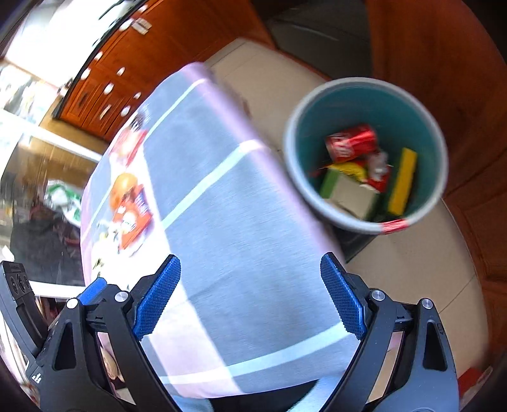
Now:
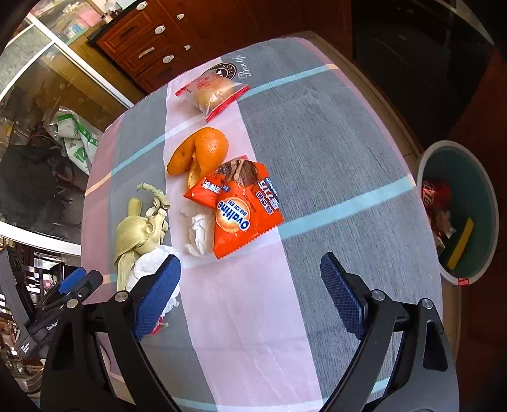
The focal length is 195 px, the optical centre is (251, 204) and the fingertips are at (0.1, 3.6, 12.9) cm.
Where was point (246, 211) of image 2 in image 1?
[134, 218]
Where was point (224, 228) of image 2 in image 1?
[125, 233]
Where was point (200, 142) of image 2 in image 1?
[117, 184]
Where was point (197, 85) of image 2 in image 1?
[118, 143]
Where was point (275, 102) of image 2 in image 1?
[158, 136]
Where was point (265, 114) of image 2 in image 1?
[152, 148]
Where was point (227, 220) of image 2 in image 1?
[126, 227]
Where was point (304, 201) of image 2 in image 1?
[171, 200]
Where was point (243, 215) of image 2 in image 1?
[132, 220]
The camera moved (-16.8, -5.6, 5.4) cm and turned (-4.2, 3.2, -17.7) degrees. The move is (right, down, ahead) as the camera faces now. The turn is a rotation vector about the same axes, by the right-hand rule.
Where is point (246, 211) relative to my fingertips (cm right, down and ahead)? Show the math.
Match in image 1: (134, 218)
Lens distortion: too large to triangulate
Depth by eye ≈ 17.3 cm
Right of the camera = (x - centre x) × depth / focal length = (246 - 251) × 17.3 / 195 = -0.4 cm
Down from the camera = (y - centre y) × depth / focal length = (211 - 204) × 17.3 / 195 = 0.6 cm
From the fingertips = (right, down, depth) - fingertips = (-0.4, 0.6, 17.3) - (0.1, 3.6, 12.9) = (-0.5, -3.0, 4.4) cm
Between the fingers? no
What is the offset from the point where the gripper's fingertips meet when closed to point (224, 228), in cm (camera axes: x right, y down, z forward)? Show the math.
Match in image 1: (125, 233)
Lens distortion: too large to triangulate
Depth by eye ≈ 16.7 cm
Right of the camera = (x - centre x) × depth / focal length = (224 - 251) × 16.7 / 195 = -2.3 cm
Down from the camera = (y - centre y) × depth / focal length = (228 - 204) × 16.7 / 195 = 2.1 cm
From the fingertips = (right, down, depth) - fingertips = (-2.3, 2.1, 16.7) - (0.1, 3.6, 12.9) = (-2.4, -1.5, 3.8) cm
Between the fingers? no
